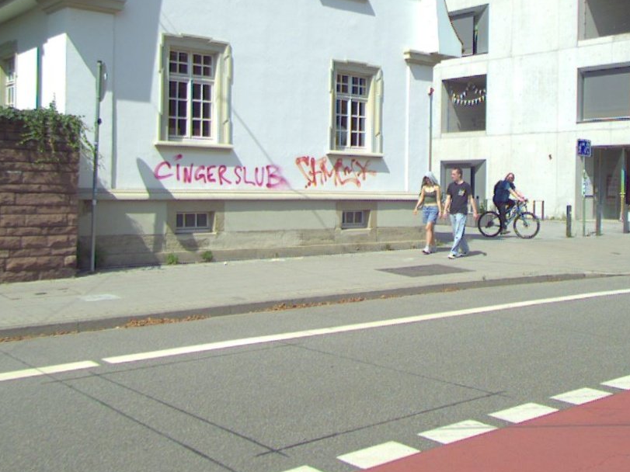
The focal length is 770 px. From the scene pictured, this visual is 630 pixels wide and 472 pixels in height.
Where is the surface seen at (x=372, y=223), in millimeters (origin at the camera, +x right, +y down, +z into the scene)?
(1233, -280, 16522)

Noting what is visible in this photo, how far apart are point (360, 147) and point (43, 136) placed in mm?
7382

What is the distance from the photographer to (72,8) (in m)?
12.2

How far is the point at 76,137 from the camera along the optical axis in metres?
11.4

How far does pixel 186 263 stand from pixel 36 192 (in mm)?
2876

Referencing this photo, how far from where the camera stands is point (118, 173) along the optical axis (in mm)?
12918

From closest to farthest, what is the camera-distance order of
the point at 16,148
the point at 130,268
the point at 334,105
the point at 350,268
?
the point at 16,148
the point at 130,268
the point at 350,268
the point at 334,105

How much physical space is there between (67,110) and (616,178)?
2642 cm

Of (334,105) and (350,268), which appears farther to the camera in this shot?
(334,105)

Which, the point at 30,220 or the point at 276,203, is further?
the point at 276,203

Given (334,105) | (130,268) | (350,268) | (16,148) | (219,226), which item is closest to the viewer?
(16,148)

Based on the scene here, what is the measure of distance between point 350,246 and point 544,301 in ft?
19.8

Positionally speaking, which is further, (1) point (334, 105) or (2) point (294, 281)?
(1) point (334, 105)

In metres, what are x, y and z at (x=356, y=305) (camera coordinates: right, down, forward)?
(0.55, 0.88, 10.22)

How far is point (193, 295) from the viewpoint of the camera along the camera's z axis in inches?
399

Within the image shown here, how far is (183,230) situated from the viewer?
537 inches

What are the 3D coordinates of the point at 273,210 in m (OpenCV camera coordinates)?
(-0.82, -0.48, 14.81)

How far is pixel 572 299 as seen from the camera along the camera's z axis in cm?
1080

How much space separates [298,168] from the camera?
50.3 ft

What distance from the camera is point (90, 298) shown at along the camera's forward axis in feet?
31.7

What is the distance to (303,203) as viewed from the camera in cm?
1528

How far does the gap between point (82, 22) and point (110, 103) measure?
1.33 m

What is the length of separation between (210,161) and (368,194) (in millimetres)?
3844
